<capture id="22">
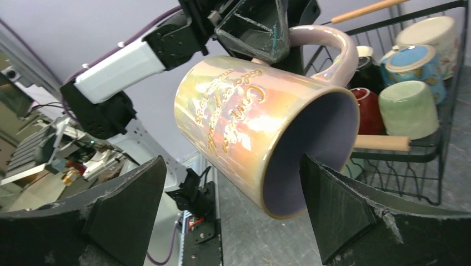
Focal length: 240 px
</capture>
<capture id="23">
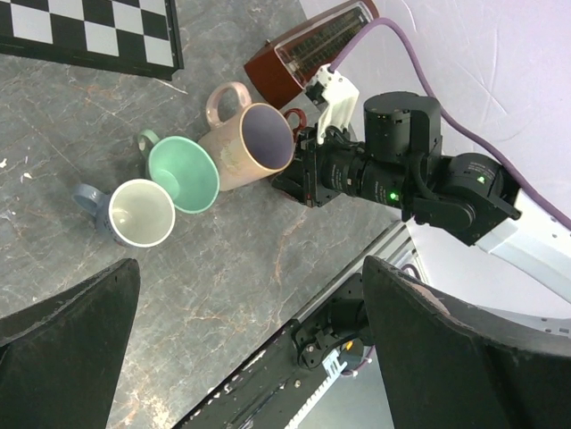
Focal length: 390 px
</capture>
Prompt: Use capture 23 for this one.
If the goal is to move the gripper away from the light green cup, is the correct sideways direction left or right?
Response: Right.

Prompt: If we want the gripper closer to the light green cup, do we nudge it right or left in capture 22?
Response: Right.

